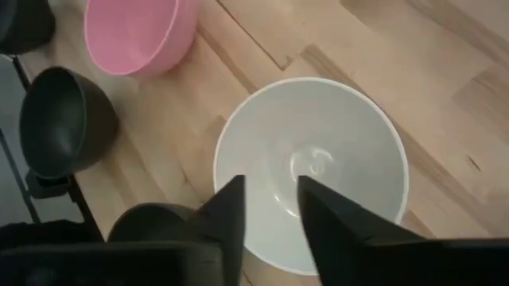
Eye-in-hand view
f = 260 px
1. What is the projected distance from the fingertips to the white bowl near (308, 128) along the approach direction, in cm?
14.1 cm more.
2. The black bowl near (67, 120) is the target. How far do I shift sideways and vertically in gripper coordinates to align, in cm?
You'd move 29.9 cm to the left and 5.2 cm down.
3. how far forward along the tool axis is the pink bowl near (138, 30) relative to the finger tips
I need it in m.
0.278 m forward.
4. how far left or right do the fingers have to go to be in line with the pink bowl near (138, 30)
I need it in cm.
16.6 cm to the left.
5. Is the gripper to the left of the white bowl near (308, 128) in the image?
Yep
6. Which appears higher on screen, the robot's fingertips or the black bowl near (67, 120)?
In the picture, the black bowl near (67, 120) appears higher than the robot's fingertips.
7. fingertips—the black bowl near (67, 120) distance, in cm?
41.7 cm away.
